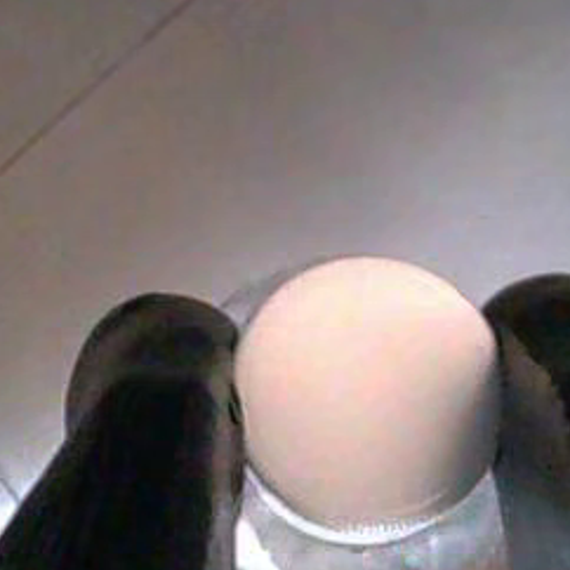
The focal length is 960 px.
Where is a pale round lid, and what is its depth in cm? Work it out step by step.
Location: (363, 361)
Edges: (367, 257), (367, 531)
Apparent size = 531 - 257 = 274 px
True size ≈ 2.5 cm
Distance = focal length * true size / apparent size = 960 * 2.5 / 274 = 8.8 cm
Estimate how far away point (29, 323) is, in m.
0.704
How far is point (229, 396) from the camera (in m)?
0.086
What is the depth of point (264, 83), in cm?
62.0
